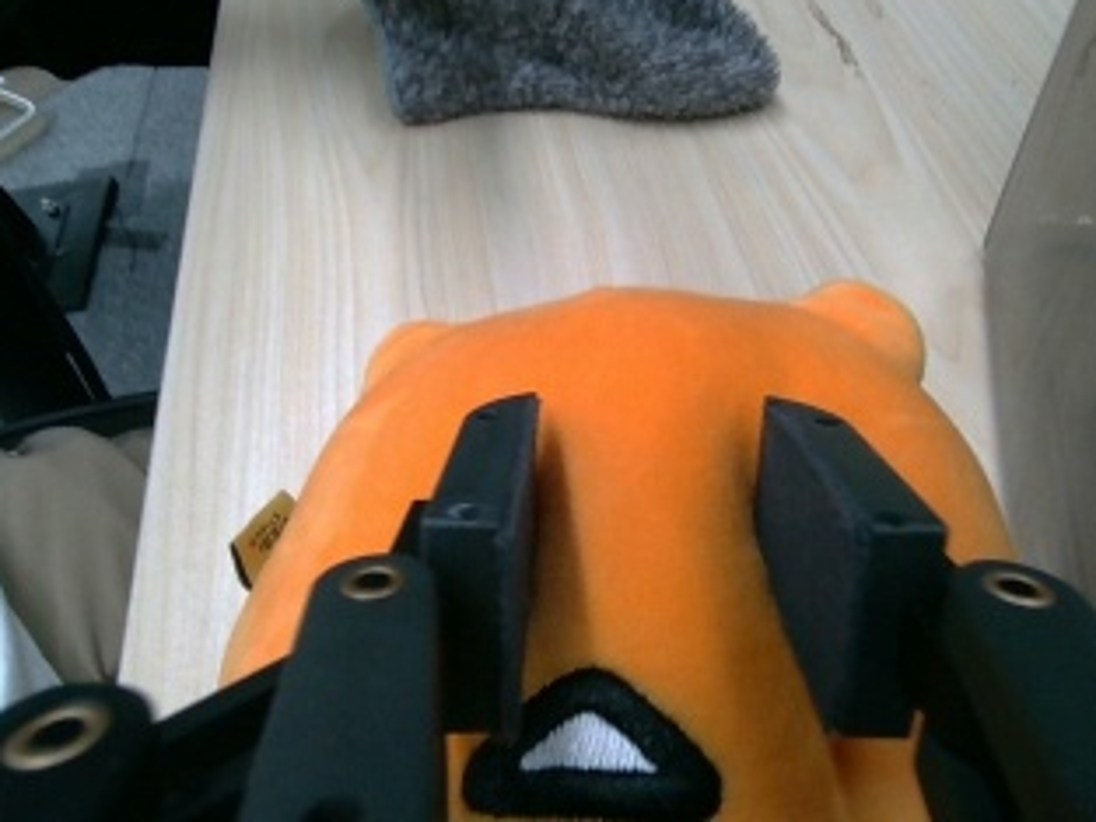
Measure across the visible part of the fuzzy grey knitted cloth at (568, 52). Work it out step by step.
Actual size ≈ 14.3 cm
Endpoints: (386, 52), (772, 52)
Size in the image = 772 − 386 = 386 px
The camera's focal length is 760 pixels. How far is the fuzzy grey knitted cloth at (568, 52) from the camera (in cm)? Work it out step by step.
Depth = focal length × actual size / size in the image = 760 × 14.3 / 386 = 28.2 cm
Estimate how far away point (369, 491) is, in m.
0.10
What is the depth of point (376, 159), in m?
0.29
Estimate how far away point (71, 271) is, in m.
1.19
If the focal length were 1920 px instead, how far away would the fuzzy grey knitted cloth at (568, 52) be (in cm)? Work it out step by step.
Depth = focal length × actual size / size in the image = 1920 × 14.3 / 386 = 71.1 cm
